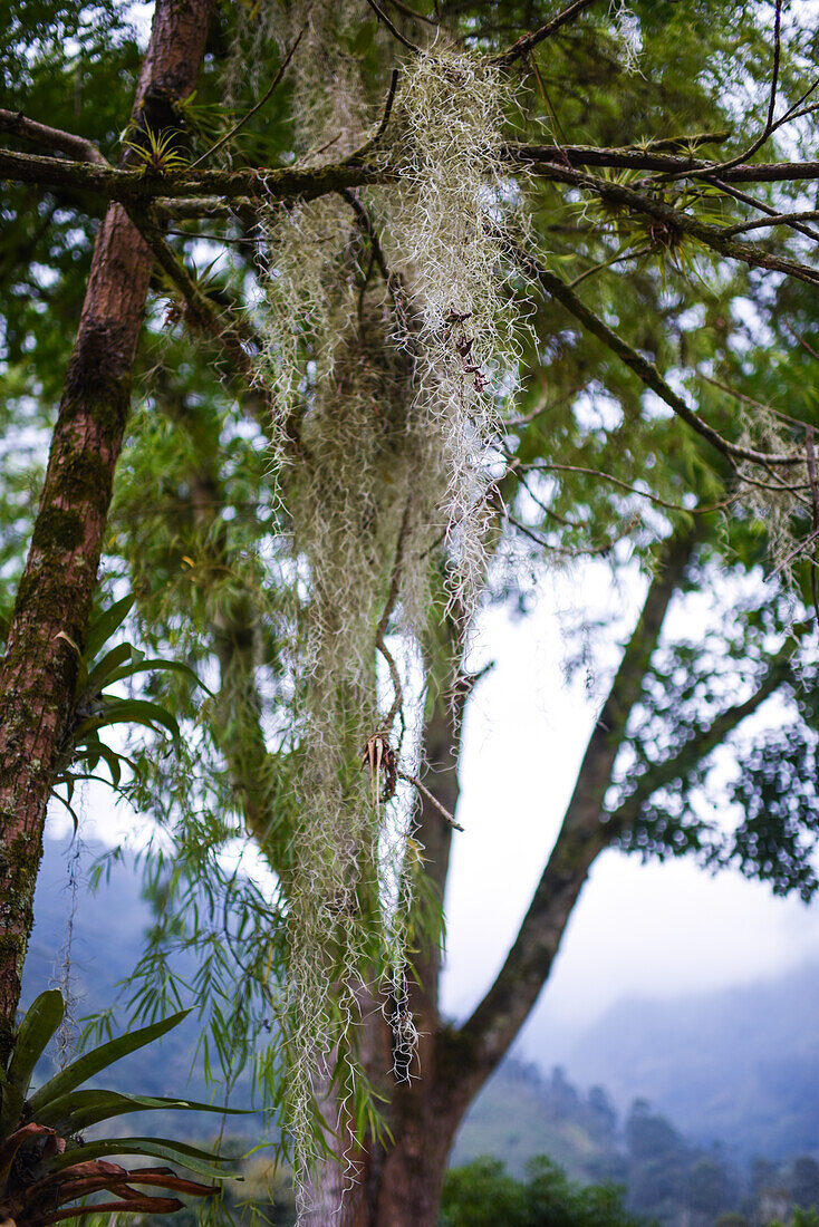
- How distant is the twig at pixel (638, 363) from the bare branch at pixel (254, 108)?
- 61 centimetres
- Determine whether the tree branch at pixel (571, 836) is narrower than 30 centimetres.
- yep
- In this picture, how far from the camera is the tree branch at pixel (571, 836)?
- 311 centimetres
